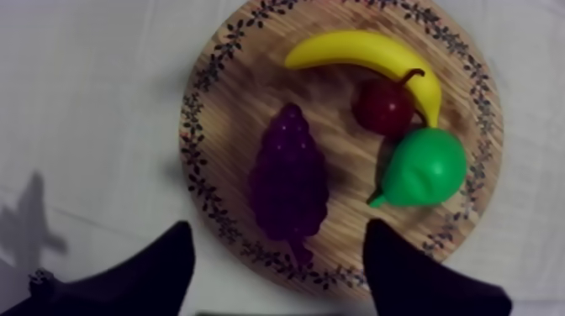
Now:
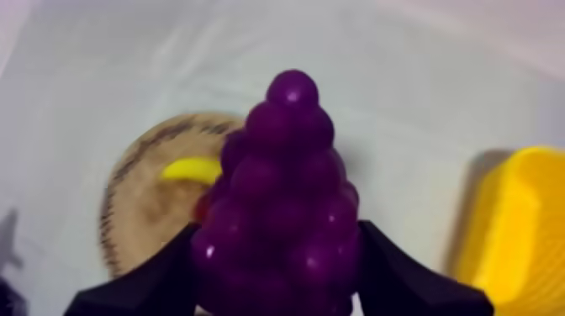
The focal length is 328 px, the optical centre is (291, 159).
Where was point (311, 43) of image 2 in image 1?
out of view
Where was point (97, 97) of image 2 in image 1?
out of view
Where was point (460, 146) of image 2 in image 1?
out of view
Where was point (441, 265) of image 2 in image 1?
out of view
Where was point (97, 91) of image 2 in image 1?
out of view
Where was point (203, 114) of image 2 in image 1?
out of view
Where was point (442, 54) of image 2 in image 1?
out of view
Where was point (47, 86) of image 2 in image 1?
out of view
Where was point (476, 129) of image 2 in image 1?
out of view
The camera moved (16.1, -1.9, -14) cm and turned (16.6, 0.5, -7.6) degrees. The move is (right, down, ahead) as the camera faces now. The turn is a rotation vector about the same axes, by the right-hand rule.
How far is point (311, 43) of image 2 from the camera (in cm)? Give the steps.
In image 1: out of view, so can't triangulate
Depth by eye ≈ 42.6 cm
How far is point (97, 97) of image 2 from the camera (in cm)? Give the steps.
In image 1: out of view, so can't triangulate
Depth by eye ≈ 44.7 cm
